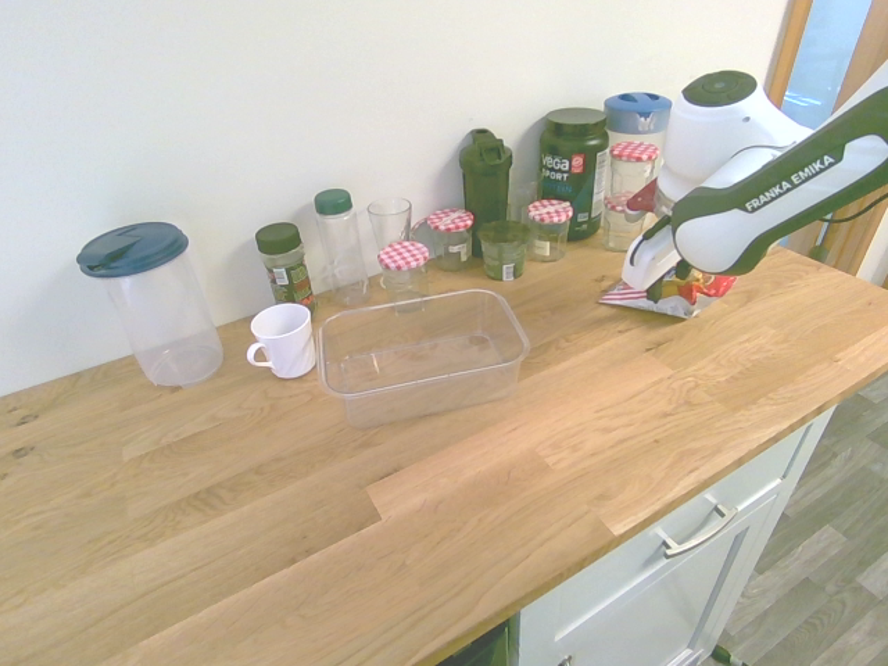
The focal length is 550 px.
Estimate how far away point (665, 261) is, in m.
0.709
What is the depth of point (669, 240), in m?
0.678
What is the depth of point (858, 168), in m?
0.399
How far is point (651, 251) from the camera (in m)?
0.674
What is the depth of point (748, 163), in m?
0.532
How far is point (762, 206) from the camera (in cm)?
46.8
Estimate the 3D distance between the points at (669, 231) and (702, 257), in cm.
15.8
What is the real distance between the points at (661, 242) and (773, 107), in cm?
18.6
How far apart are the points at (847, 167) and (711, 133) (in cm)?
17.3
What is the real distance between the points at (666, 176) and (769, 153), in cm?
12.1
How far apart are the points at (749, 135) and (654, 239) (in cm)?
16.3
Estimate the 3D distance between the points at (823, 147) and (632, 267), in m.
0.302
